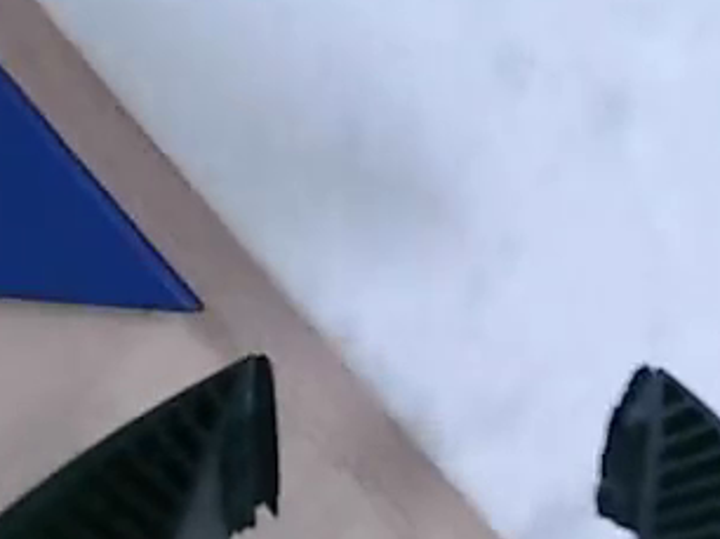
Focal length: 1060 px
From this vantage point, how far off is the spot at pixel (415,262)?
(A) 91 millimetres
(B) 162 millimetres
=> B
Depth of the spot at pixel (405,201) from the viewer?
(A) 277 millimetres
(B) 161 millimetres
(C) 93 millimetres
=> B
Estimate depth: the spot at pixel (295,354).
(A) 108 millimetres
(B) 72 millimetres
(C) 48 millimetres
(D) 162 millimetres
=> D
